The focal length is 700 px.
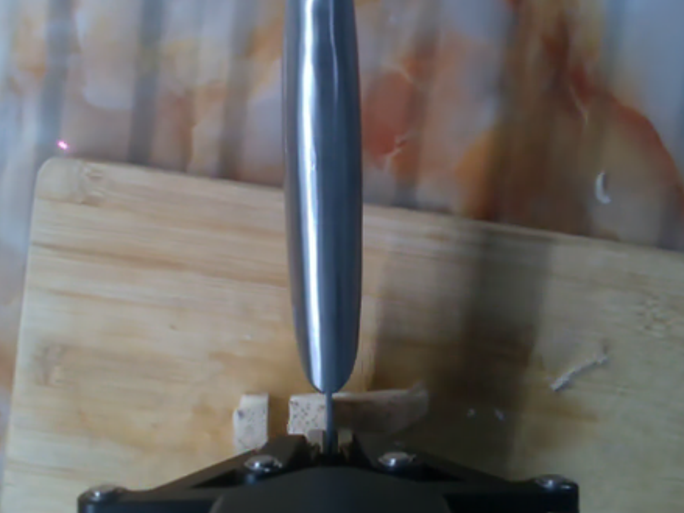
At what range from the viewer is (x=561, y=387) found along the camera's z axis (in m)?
0.307

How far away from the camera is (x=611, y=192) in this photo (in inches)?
12.42

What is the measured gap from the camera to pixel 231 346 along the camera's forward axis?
305 millimetres

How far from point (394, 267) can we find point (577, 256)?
0.078 m

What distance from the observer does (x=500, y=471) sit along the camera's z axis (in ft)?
1.021

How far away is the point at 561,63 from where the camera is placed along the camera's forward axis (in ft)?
1.015

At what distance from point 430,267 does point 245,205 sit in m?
0.084

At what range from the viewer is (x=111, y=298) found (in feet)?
0.991

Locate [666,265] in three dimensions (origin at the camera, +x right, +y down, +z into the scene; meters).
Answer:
(0.139, 0.004, 0.303)

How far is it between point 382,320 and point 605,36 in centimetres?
15.8

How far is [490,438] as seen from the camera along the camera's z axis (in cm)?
31.0

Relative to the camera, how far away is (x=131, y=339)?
30.4 centimetres

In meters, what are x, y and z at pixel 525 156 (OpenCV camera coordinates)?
(0.082, -0.044, 0.313)

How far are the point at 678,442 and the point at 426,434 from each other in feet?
0.363

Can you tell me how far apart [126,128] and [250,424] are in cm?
14.0

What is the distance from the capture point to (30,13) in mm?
306

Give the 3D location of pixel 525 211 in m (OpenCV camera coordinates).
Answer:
(0.083, -0.020, 0.316)

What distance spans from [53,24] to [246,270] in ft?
0.447

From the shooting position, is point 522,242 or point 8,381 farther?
point 8,381
